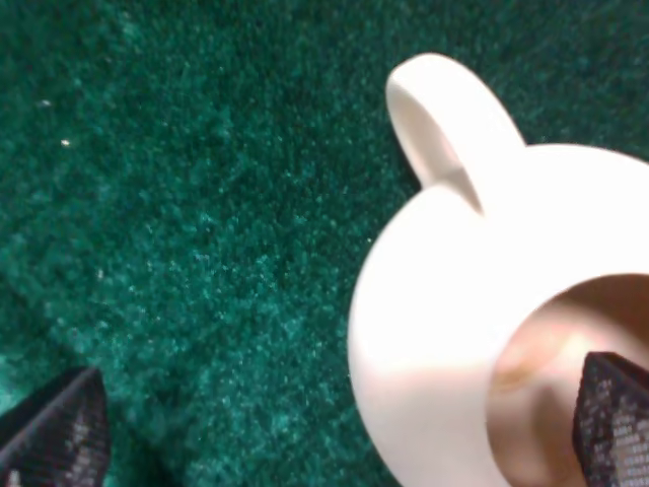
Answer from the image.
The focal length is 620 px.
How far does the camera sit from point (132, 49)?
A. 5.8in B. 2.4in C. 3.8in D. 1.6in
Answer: A
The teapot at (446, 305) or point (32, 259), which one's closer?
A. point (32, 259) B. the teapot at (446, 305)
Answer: B
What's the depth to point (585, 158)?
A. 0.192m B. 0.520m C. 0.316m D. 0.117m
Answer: D
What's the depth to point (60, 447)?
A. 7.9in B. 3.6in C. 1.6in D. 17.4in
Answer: B
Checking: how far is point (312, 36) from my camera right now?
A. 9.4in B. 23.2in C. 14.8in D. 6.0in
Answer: D
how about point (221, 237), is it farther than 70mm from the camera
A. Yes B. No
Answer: A
